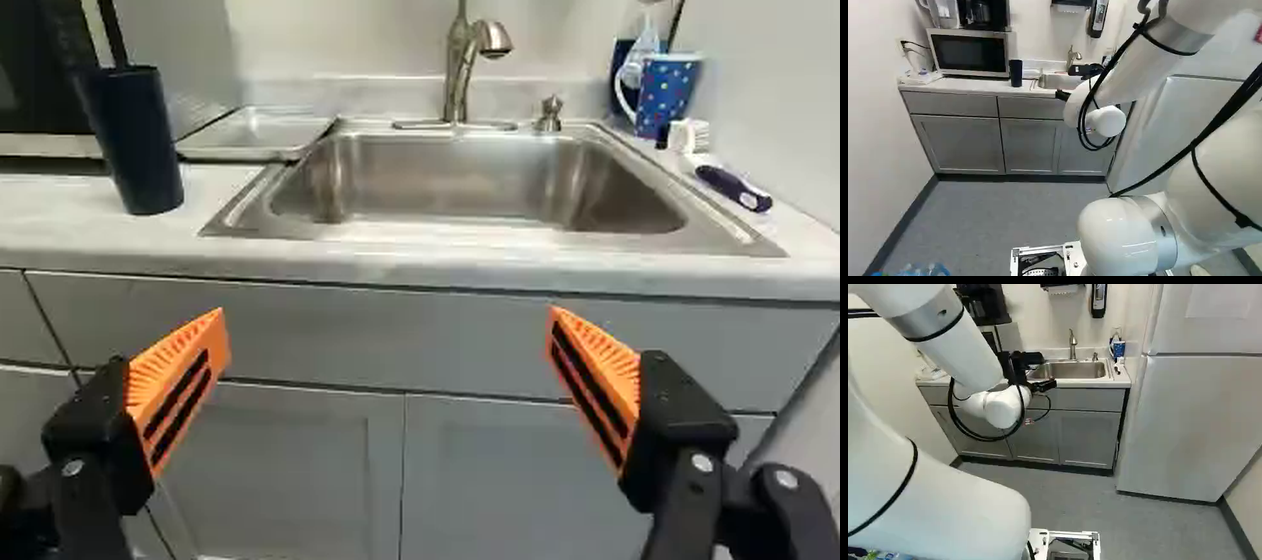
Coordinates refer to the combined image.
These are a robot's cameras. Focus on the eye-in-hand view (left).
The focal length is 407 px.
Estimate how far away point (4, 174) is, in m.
0.630
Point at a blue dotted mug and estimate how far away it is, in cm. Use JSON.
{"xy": [666, 91], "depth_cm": 71.3}
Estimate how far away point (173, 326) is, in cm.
48.0
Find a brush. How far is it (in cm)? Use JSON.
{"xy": [731, 186], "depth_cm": 51.8}
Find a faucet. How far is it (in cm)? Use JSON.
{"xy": [464, 59], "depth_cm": 73.3}
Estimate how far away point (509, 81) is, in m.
0.870
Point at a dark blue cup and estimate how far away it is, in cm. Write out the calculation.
Location: (132, 140)
Endpoints: (113, 67), (147, 214)
Size in pixels = sqrt((147 - 113)^2 + (214 - 67)^2) = 151 px
True size: about 17.0 cm
Depth = focal length * true size / size in pixels = 407 * 17.0 / 151 = 45.8 cm
